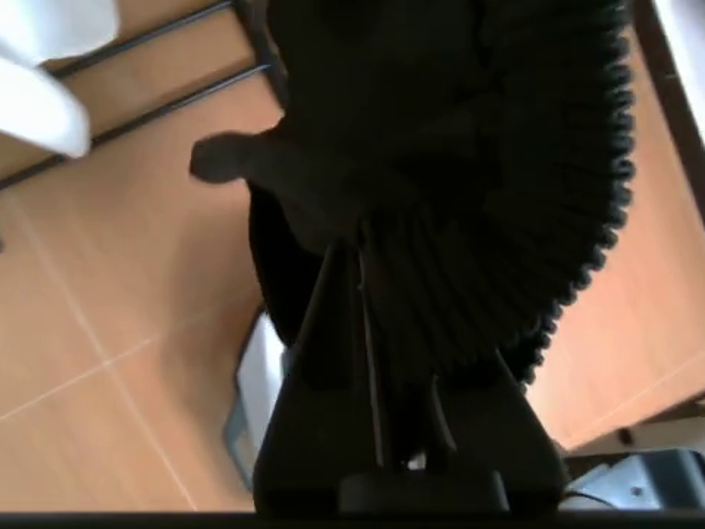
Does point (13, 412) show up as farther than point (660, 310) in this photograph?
No

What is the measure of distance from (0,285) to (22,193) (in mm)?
219

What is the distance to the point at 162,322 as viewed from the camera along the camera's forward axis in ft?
3.813

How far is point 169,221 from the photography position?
115.6 cm

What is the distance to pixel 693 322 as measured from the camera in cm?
148.5

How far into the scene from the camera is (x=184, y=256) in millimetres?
1166

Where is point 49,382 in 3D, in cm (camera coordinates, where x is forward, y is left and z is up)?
(111.3, 71.6, -27.9)

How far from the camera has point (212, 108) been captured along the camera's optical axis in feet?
3.822

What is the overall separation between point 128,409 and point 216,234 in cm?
47.5

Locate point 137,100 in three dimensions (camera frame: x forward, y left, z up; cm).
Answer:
(112.6, 51.1, 38.9)

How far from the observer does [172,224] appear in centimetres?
115.8

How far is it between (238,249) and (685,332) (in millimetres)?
1351

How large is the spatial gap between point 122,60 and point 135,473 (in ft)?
3.255

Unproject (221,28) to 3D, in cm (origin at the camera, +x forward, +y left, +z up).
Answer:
(116.1, 32.1, 57.4)

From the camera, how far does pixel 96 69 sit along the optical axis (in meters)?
1.105

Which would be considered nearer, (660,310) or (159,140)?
(159,140)

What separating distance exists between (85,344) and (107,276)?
6.66 inches

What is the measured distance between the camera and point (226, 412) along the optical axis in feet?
3.945

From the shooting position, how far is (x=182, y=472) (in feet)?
3.880

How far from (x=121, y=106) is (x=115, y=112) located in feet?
0.064
